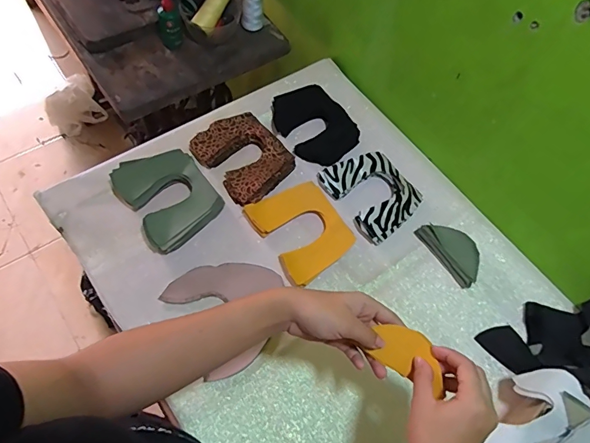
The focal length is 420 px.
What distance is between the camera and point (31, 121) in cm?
163.6

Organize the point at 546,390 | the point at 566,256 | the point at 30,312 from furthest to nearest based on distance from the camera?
the point at 30,312 > the point at 566,256 > the point at 546,390

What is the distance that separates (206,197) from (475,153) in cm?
45.3

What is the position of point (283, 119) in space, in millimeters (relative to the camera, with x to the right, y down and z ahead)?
(-21, -191, 798)

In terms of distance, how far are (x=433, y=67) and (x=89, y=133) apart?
140.4cm

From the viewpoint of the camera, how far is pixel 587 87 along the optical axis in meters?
0.523

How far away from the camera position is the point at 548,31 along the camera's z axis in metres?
0.530

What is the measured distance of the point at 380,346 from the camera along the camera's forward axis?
42.8 centimetres

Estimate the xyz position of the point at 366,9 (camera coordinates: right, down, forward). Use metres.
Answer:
(0.127, -0.381, 0.773)

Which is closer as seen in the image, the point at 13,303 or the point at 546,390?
the point at 546,390

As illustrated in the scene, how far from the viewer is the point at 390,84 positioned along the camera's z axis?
0.812 meters

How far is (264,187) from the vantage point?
706 millimetres

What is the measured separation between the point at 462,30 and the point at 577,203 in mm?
298

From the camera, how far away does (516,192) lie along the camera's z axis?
686 millimetres

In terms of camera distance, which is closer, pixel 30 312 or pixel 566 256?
pixel 566 256

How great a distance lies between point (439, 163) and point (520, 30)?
27.1 centimetres

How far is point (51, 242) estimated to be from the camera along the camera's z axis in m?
1.419

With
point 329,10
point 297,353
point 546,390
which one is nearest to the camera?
point 546,390

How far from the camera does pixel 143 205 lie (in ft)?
2.233

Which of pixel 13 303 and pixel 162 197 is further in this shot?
pixel 13 303

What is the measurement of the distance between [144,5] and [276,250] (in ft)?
2.051

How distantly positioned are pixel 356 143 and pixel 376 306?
430 millimetres

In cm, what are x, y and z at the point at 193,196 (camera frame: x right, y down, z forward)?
(-16.0, -3.9, 66.3)
